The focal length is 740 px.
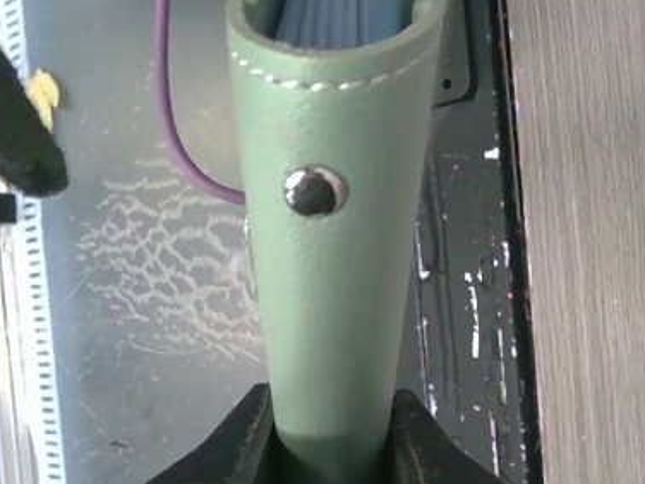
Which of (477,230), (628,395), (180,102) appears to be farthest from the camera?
(180,102)

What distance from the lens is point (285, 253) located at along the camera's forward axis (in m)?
0.090

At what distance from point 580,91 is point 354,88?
1.153 feet

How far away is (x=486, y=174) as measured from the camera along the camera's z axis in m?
0.429

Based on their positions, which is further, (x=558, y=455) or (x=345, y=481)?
(x=558, y=455)

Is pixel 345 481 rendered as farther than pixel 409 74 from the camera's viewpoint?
Yes

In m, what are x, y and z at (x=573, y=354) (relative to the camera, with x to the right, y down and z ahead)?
(0.137, 0.061, 0.396)

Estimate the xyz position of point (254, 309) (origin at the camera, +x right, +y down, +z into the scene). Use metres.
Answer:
(-0.049, 0.050, 0.538)

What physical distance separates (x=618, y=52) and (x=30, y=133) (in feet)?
1.132

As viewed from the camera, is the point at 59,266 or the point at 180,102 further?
the point at 59,266

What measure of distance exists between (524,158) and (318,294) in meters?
0.347

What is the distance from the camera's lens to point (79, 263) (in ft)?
2.205

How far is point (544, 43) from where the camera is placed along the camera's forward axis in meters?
0.409

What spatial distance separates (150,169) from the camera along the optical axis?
2.000 feet

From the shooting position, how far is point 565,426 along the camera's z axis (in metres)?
0.398

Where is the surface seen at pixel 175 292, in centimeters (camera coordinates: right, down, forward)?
(-11.6, 4.1, 59.3)

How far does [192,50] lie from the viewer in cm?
58.2

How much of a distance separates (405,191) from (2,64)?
6.8 cm

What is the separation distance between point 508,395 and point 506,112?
0.162 meters

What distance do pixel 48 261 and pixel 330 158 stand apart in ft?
2.208

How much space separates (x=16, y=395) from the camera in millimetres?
744

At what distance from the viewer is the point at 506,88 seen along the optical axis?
42.8cm

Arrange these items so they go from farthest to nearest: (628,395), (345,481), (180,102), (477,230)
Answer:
(180,102) → (477,230) → (628,395) → (345,481)
